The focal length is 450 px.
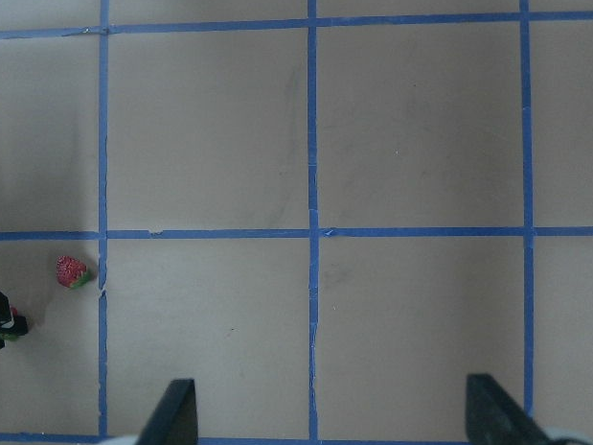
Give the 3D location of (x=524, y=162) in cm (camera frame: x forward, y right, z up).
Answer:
(49.4, 25.2, 6.6)

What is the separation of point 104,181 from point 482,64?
1.471 feet

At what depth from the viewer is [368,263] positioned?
50.0cm

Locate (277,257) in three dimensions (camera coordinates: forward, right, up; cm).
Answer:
(50.5, -2.2, -4.0)

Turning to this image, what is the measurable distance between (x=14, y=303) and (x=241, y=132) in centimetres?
33.3

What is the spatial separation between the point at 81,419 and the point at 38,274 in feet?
0.578

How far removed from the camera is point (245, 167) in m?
0.508

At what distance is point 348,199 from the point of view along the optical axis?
19.78 inches

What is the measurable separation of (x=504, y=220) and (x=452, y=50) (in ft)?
0.649

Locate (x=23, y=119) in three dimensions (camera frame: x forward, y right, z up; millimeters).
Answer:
(521, -321, 121)

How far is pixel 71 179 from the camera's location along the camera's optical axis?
0.517m

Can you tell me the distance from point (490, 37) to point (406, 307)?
1.031 ft

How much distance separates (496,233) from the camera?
1.621 ft

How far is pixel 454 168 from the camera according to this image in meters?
0.497

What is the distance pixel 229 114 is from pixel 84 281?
0.824 feet

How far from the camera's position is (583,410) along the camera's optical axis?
1.598ft

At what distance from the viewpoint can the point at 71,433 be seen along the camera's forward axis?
51.3 centimetres

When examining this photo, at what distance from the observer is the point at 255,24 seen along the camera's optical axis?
20.07 inches
